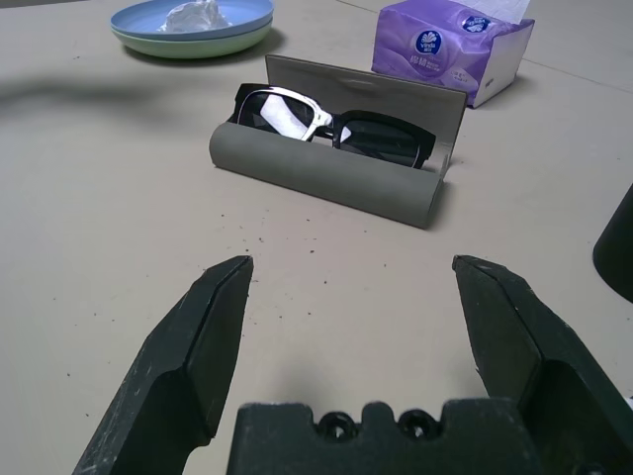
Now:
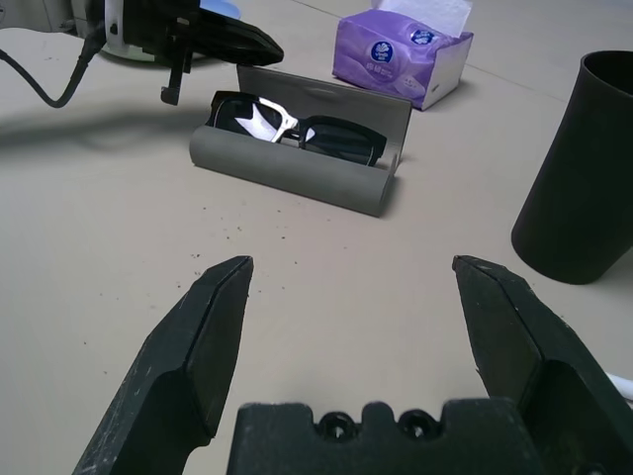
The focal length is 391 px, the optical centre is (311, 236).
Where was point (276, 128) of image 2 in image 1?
[307, 124]
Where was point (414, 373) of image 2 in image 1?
hidden
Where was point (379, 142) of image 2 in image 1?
[426, 142]
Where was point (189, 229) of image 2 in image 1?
[203, 238]
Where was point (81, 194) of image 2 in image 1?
[89, 197]
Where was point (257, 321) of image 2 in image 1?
[276, 355]
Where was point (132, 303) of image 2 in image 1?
[129, 326]
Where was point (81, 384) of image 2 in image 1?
[56, 430]
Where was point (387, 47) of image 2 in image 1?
[434, 37]
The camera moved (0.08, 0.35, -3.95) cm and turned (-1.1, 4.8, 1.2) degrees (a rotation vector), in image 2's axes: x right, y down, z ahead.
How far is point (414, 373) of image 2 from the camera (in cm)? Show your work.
In image 1: hidden, so can't triangulate
Depth ~ 18.8 cm
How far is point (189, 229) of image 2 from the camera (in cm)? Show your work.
In image 1: (203, 238)
Lens distortion: small
With the camera's turn undone = (203, 238) rotated by (1.1, -4.8, -1.2) degrees = (167, 233)
Disparity in x = 167 - 189 = -22 px
Pixels from centre = 167 - 311 = -144 px
Depth = (focal length * move right - pixels from centre * move ahead) / disparity = (391 * 0.08 - (-144) * (-3.95)) / (-22) = (31.28 - 568.8) / (-22) = -537.52 / (-22) = 24.4 cm
